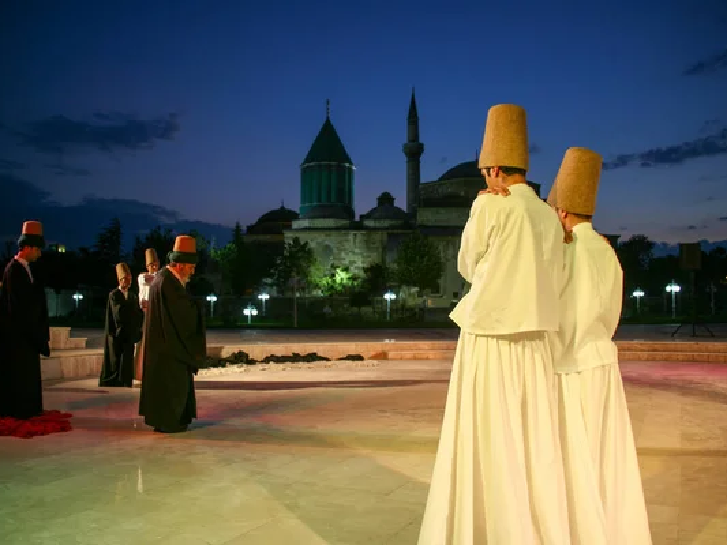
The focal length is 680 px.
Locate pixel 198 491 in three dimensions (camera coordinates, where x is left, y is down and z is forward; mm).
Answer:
(1131, 1501, 4662)

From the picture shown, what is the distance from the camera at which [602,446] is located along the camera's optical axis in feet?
11.5

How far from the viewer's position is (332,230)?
227 feet

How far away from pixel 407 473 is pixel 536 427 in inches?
87.0

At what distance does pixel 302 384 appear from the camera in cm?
1081

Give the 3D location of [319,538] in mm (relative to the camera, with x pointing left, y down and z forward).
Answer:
(238, 1455, 3720)

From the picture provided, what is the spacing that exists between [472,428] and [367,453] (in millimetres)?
2904

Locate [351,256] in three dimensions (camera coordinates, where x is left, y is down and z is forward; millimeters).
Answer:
(1246, -1593, 69177)

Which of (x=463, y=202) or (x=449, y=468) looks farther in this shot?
(x=463, y=202)

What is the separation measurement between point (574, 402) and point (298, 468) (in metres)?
2.57

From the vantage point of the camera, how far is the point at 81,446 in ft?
20.0

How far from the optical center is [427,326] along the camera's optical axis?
3323 cm

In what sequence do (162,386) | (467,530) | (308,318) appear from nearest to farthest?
(467,530)
(162,386)
(308,318)

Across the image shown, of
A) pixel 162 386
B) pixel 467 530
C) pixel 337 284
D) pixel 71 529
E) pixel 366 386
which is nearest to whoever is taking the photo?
pixel 467 530

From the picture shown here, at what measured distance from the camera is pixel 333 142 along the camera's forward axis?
74526 mm

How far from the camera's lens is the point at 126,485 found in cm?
481

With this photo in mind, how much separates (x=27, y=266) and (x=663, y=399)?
801 cm

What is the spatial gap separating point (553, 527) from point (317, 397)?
21.6 feet

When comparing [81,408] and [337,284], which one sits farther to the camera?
[337,284]

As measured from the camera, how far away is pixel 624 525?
3.30 m

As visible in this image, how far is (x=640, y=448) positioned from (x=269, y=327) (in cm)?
2764

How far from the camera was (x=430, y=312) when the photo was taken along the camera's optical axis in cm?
4516

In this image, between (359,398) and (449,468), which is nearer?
(449,468)
